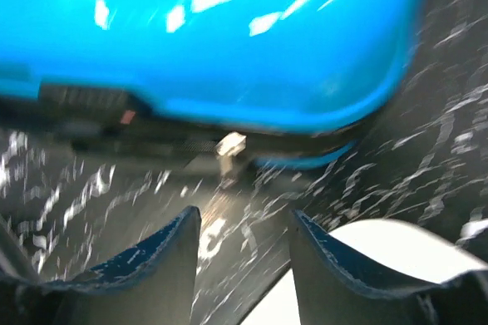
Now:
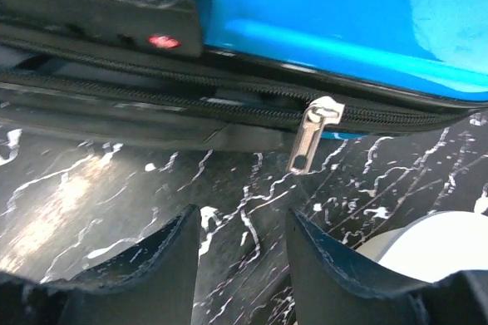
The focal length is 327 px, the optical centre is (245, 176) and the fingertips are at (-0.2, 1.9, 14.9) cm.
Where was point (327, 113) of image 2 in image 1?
[227, 147]
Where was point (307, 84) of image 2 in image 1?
[218, 131]
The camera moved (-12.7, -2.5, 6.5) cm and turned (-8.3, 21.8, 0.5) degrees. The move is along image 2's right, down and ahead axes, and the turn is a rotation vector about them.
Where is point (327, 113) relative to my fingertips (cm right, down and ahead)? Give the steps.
Same point in image 1: (227, 147)
Lens distortion: small
Without the rotation = (227, 147) rotated by (8.3, -21.8, -0.5) degrees = (90, 93)
Shift in x = 90 - 327 = -237 px
Pixels from centre = 90 - 245 = -155 px
Depth = (focal length * move right - pixels from centre * move ahead) / shift = (327 * (-12.7) - (-155) * 6.5) / (-237) = (-4152.9 - (-1007.5)) / (-237) = -3145.4 / (-237) = 13.3 cm
Right of the camera = (x - centre x) * depth / focal length = (327 - 245) * 13.3 / 327 = 3.3 cm
Down from the camera = (y - centre y) * depth / focal length = (113 - 176) * 13.3 / 327 = -2.6 cm
From the fingertips = (right, down, depth) - fingertips = (3.3, -2.6, 13.3) - (-0.2, 1.9, 14.9) = (3.5, -4.5, -1.6) cm
Would the fingertips close on that exact spot? no
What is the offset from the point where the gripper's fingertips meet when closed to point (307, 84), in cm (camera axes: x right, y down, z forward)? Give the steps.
Same point in image 1: (218, 131)
Lens distortion: small
Without the rotation = (218, 131) rotated by (8.3, -21.8, -0.5) degrees = (77, 73)
Shift in x = 77 - 307 = -230 px
Pixels from centre = 77 - 245 = -168 px
Depth = (focal length * move right - pixels from centre * move ahead) / shift = (327 * (-12.7) - (-168) * 6.5) / (-230) = (-4152.9 - (-1092)) / (-230) = -3060.9 / (-230) = 13.3 cm
Right of the camera = (x - centre x) * depth / focal length = (307 - 245) * 13.3 / 327 = 2.5 cm
Down from the camera = (y - centre y) * depth / focal length = (84 - 176) * 13.3 / 327 = -3.7 cm
From the fingertips = (right, down, depth) - fingertips = (2.5, -3.7, 13.3) - (-0.2, 1.9, 14.9) = (2.7, -5.6, -1.6) cm
Would the fingertips close on that exact spot? no
